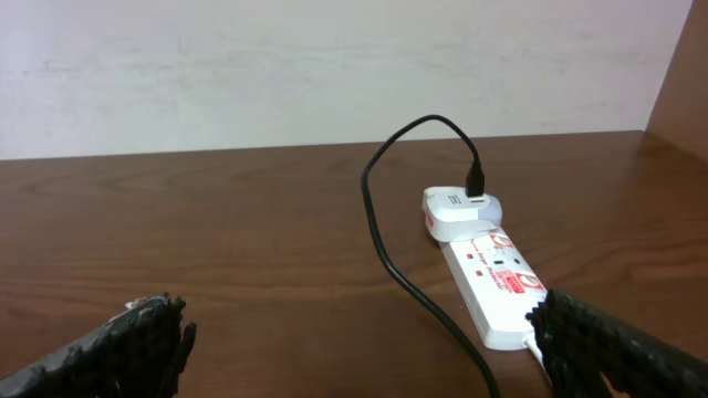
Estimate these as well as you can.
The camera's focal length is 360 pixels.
### Guess how far the spot at pixel column 233, row 205 is from the lens. In millimetres, please.
I'd say 454 mm.

### Depth check: is the spot at pixel column 222, row 243 in front of the spot at pixel column 521, row 32 from the camera's point of view? Write 1 for yes and 0 for no.
1

### Does the spot at pixel column 485, row 102 lie beyond 290 mm of the camera? Write 1 for yes and 0 for no.
1

### Of the spot at pixel column 63, row 362 and the spot at pixel column 242, row 239, which one is farther from the camera?
That's the spot at pixel column 242, row 239.

